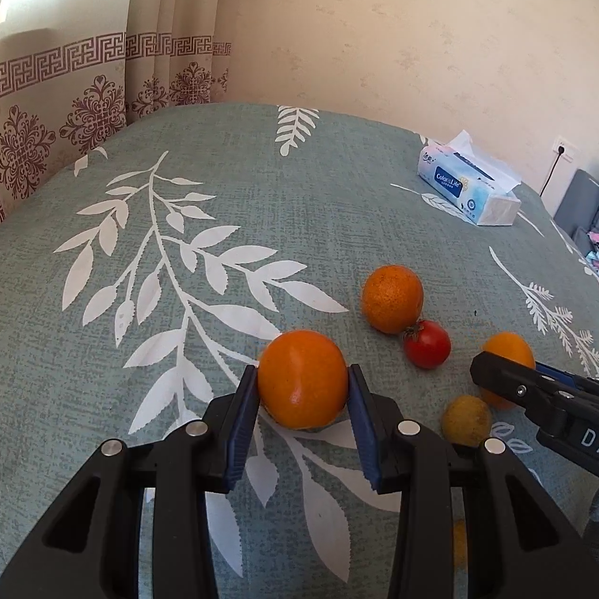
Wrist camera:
Next, the distance between the small red tomato-like fruit at (425, 341) and the tangerine at (509, 345). (in inches) Return JSON. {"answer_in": 2.0}
Can you tell me whether the blue-and-white tissue box at (446, 170) or the small red tomato-like fruit at (425, 341) is closer to the camera? Return JSON. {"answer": "small red tomato-like fruit"}
farther from camera: the tangerine at (509, 345) or the large round orange at (301, 367)? Return JSON. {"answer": "tangerine"}
Quick one: is the large round orange at (301, 367) under 3 in wide? Return JSON. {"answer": true}
